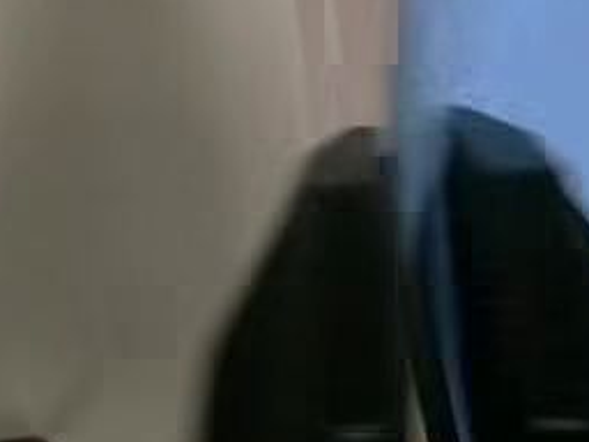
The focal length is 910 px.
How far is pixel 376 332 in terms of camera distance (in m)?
0.07

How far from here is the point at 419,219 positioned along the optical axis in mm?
82

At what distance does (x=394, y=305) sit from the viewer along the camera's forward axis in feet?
0.23

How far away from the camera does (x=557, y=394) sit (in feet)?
0.21

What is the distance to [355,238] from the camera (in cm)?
7.5
